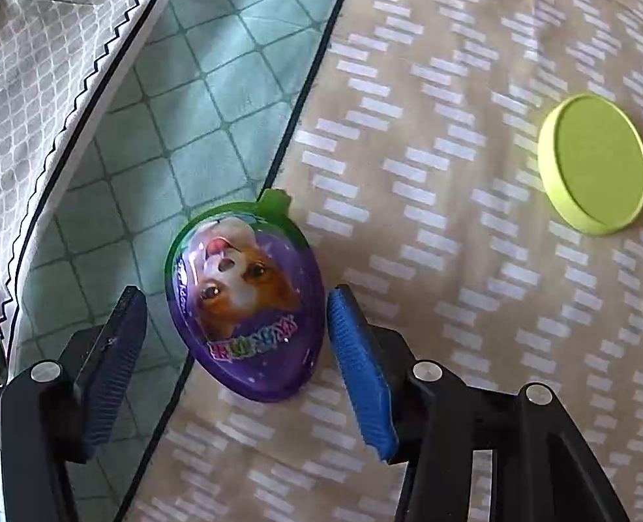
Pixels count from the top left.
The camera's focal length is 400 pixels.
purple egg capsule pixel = x=245, y=307
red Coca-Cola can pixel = Not in the image
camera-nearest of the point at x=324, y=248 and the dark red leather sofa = Not visible
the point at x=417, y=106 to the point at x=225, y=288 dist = 9.7 cm
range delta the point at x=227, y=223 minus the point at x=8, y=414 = 6.7 cm
